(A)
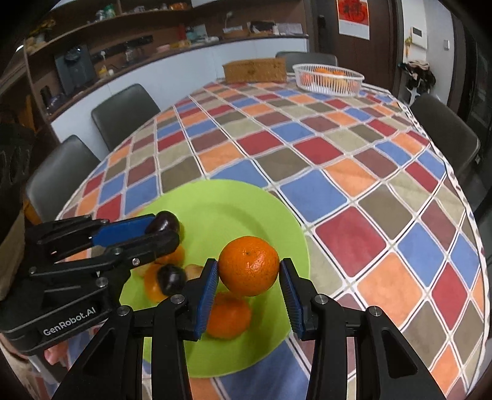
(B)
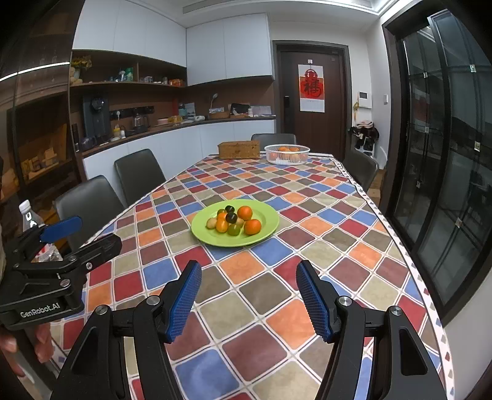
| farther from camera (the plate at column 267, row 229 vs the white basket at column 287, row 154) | white basket |
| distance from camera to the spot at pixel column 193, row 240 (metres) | 0.44 |
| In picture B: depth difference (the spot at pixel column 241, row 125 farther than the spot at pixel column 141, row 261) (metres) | 1.65 |
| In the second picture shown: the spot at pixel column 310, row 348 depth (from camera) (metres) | 0.20 |
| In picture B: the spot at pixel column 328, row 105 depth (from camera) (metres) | 2.07 |
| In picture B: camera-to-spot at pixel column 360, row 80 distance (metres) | 1.64 |
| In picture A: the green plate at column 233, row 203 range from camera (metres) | 0.22 |
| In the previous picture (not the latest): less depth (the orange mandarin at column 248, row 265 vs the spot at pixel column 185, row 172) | orange mandarin at column 248, row 265 |
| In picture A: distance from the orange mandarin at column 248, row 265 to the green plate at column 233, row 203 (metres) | 0.12 |
